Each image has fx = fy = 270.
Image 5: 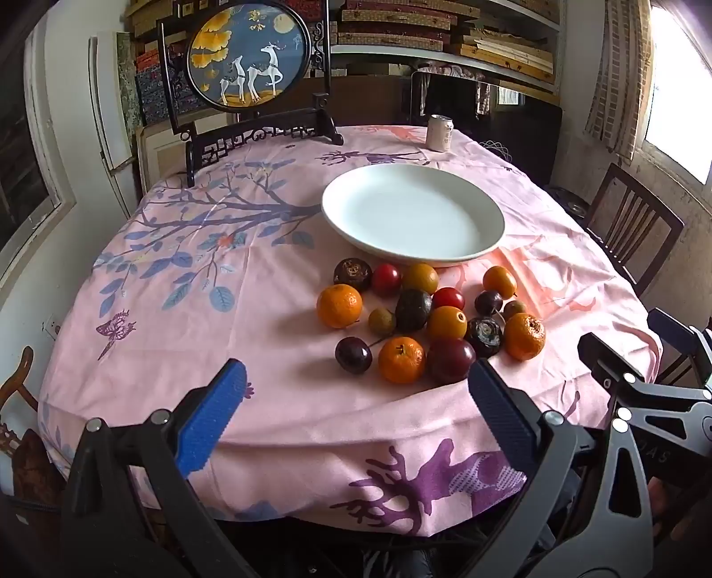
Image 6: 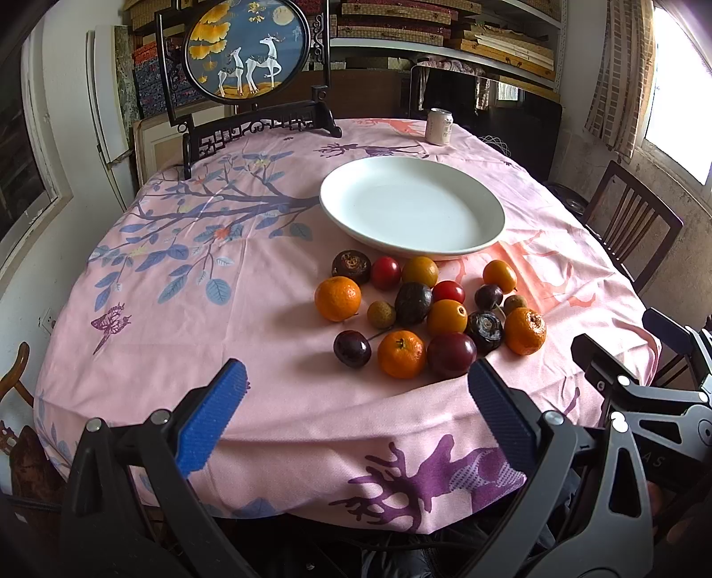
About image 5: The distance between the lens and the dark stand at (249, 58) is 43 cm.
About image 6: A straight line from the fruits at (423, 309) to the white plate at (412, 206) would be 20 cm long.
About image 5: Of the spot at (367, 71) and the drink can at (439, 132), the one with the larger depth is the spot at (367, 71).
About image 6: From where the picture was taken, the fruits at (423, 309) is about 23 cm away.
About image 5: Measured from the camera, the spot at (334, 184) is 39 cm away.
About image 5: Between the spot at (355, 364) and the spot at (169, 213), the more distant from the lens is the spot at (169, 213).
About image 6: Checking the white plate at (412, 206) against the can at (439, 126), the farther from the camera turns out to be the can.
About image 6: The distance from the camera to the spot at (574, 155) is 111 cm.
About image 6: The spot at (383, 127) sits 68 cm from the camera.
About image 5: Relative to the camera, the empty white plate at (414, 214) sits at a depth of 38 cm.
